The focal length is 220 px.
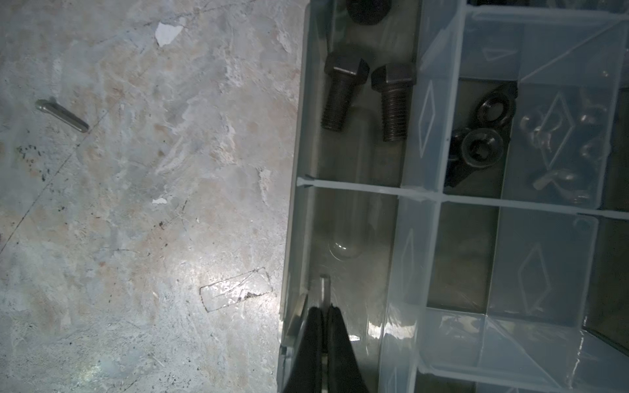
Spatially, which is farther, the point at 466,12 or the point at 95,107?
the point at 95,107

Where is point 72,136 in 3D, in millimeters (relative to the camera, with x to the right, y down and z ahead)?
(-184, -41, 166)

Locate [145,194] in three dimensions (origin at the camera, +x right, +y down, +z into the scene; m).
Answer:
(-0.129, 0.000, 0.165)

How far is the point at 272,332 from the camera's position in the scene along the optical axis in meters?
0.166

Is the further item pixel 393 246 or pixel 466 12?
pixel 393 246

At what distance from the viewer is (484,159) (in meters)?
0.120

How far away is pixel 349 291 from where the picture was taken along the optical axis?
15.8cm

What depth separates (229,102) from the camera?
0.520ft

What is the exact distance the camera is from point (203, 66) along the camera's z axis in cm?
15.8

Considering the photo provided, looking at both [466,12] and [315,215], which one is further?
[315,215]

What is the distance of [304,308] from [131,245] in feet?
0.467

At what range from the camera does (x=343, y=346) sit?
7.1 centimetres

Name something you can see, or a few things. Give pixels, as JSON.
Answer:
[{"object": "box", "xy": [292, 221]}, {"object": "silver screw", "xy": [325, 289]}]

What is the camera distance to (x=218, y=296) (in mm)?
167

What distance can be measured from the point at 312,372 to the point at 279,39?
0.176 m

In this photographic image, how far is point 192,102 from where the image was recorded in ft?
0.524

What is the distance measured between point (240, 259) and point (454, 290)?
15.3cm

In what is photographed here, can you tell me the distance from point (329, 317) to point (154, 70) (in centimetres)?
19.2
